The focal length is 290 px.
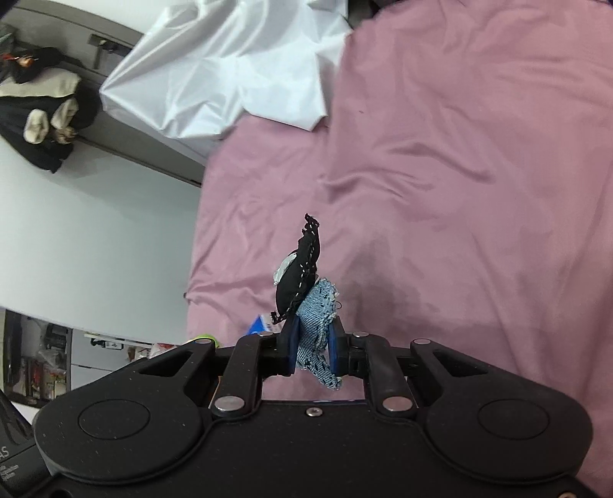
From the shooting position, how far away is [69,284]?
94.3 cm

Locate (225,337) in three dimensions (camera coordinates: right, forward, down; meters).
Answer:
(-0.124, 0.374, 0.119)

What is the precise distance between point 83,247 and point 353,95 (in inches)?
53.55

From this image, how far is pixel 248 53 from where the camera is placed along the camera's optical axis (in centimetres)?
46.5

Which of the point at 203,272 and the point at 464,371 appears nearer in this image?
the point at 464,371

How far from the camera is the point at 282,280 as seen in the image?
0.152 meters

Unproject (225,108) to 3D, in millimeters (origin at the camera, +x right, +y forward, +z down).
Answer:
(-184, 519, -299)

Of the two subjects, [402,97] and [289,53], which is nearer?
[402,97]

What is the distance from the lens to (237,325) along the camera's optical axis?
353mm

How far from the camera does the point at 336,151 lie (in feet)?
0.935

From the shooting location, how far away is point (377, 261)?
0.742 feet

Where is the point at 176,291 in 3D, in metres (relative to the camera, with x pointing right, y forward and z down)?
(-0.719, 1.355, 0.203)

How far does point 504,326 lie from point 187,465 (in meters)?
0.170

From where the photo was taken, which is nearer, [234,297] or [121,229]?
[234,297]

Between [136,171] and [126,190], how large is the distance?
12.9 cm

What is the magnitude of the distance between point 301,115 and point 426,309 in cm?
27.9

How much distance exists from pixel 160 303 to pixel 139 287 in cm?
13.4

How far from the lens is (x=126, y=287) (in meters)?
1.161

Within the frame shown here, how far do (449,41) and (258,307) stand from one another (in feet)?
1.187

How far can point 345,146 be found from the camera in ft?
0.920

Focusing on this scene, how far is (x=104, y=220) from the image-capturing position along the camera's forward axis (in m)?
1.130

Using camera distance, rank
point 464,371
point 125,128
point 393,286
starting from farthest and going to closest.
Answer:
point 125,128 > point 393,286 > point 464,371

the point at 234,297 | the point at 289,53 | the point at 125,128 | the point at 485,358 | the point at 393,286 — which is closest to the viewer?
the point at 485,358
